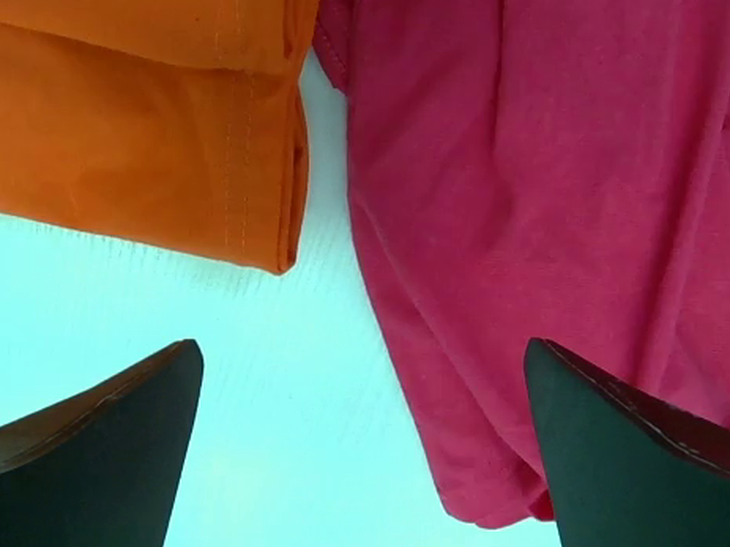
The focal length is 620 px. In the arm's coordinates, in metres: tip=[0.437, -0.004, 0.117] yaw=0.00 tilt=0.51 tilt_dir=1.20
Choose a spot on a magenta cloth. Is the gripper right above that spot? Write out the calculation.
Magenta cloth: pixel (607, 92)
Where the gripper would land: (312, 222)
Gap right in the picture ≈ 0.102 m
Gap up in the picture ≈ 0.050 m
Picture right, in the arm's axes = (cos(yaw), sin(yaw)) = (cos(0.00), sin(0.00)) = (1.000, 0.000)
Picture up, in the arm's axes = (-sin(yaw), cos(yaw)) = (0.000, 1.000)
Move = gap right × picture right + gap up × picture up = 0.102 × (1.000, 0.000) + 0.050 × (0.000, 1.000) = (0.102, 0.050) m
Target = tip + move = (0.437, -0.004) + (0.102, 0.050) = (0.539, 0.046) m
Distance to move = √(0.102² + 0.050²) = 0.114 m
Lined up (within 0.02 m)? 0.114 ≥ 0.02, so no
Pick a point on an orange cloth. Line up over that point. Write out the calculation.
Orange cloth: pixel (82, 60)
Where the gripper would land: (312, 222)
Gap right in the picture ≈ -0.070 m
Gap up in the picture ≈ 0.064 m
Picture right, in the arm's axes = (cos(yaw), sin(yaw)) = (cos(0.00), sin(0.00)) = (1.000, 0.000)
Picture up, in the arm's axes = (-sin(yaw), cos(yaw)) = (0.000, 1.000)
Move = gap right × picture right + gap up × picture up = -0.070 × (1.000, 0.000) + 0.064 × (0.000, 1.000) = (-0.070, 0.064) m
Target = tip + move = (0.437, -0.004) + (-0.070, 0.064) = (0.367, 0.060) m
Distance to move = √((-0.070)² + 0.064²) = 0.095 m
Lined up to begin with (within 0.02 m)? 0.095 ≥ 0.02, so no
